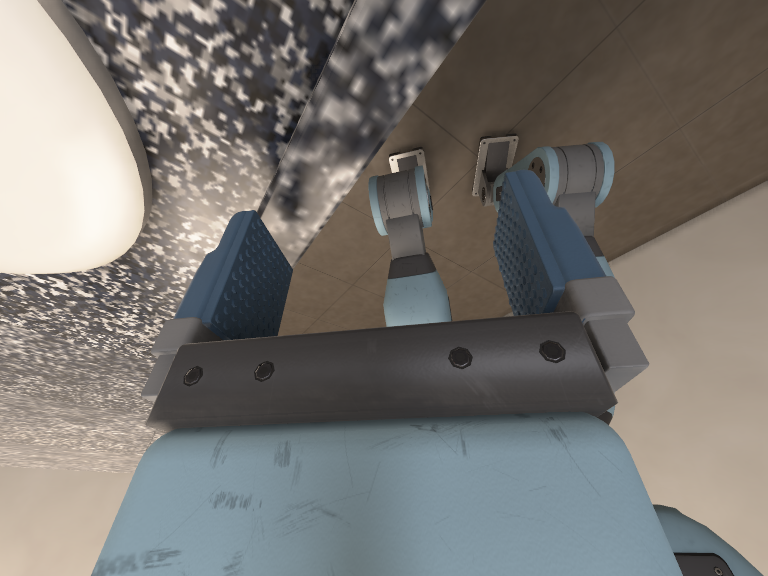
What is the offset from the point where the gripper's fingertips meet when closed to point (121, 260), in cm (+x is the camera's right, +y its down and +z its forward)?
(-15.1, 0.9, 4.7)

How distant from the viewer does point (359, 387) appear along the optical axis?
0.204ft

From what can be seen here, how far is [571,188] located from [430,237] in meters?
0.828

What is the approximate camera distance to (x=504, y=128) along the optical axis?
0.999 metres

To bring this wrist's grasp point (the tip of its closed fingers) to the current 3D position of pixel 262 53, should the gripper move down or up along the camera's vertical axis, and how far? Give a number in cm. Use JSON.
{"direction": "up", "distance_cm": 5.0}

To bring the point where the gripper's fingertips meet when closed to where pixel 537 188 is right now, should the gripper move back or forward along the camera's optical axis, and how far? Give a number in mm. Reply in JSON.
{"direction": "back", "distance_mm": 30}

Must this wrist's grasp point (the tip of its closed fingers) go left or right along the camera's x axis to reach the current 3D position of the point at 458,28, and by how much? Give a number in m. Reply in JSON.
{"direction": "right", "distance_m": 0.022}

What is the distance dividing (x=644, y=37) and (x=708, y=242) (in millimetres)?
890

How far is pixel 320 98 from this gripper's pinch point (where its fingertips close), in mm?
51

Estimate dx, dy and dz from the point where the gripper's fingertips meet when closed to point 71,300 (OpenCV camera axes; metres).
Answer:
(-0.214, 0.034, 0.080)

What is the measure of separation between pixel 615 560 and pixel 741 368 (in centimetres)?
157.4

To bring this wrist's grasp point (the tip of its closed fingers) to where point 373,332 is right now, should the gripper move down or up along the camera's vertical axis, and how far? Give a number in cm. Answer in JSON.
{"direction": "down", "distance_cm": 3.5}

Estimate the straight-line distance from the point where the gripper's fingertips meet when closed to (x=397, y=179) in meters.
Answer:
0.528

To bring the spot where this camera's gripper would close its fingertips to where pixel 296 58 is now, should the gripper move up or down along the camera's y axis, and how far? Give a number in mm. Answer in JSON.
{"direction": "up", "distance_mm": 49}

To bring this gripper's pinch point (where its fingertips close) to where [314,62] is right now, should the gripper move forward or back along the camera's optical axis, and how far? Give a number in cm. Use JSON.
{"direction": "back", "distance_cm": 3.0}

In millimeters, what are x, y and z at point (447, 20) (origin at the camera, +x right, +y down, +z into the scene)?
(18, -76, 86)

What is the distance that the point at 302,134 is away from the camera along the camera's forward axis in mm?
112

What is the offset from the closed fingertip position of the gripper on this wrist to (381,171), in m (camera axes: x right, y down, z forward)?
(-0.008, -0.406, 0.995)

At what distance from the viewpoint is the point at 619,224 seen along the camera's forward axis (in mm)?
1328

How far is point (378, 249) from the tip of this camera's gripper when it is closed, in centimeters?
133.4
